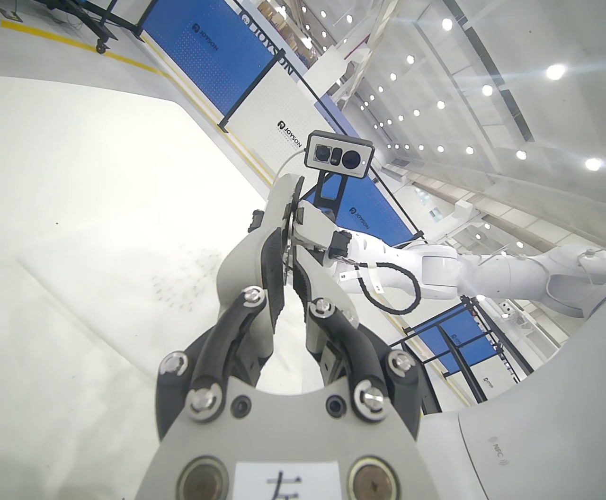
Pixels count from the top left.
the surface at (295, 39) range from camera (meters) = 6.93
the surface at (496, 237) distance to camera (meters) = 6.02
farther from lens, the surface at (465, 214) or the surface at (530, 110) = surface at (465, 214)
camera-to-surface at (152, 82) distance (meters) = 2.15
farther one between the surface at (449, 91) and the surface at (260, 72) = surface at (449, 91)
